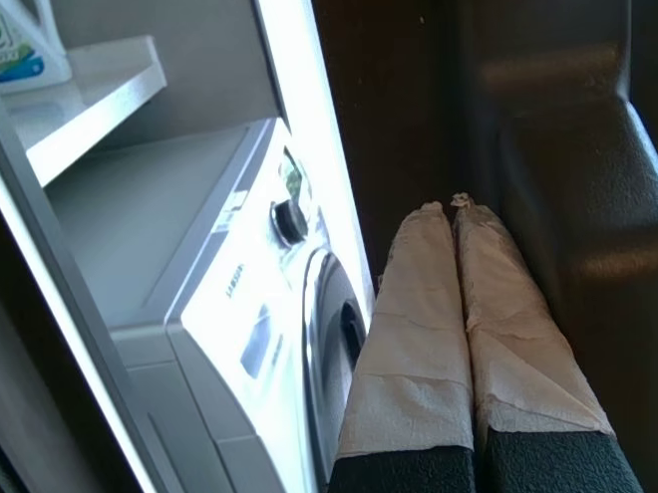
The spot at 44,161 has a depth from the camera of 0.76 metres.
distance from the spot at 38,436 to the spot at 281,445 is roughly 0.40 metres
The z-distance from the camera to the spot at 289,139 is 1.05 metres.
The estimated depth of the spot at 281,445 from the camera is 0.67 metres.
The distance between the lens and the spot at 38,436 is 0.29 metres.
